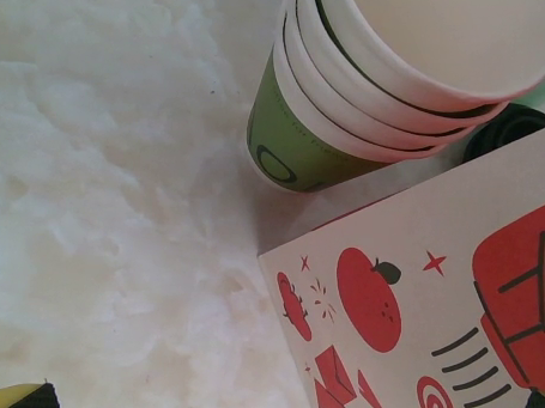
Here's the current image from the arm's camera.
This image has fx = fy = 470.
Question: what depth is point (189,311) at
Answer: 25.1cm

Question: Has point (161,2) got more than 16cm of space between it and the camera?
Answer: Yes

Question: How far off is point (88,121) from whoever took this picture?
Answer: 26.1cm

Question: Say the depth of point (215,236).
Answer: 26.5cm

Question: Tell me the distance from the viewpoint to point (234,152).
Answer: 28.1cm

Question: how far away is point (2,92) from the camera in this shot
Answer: 25.2cm

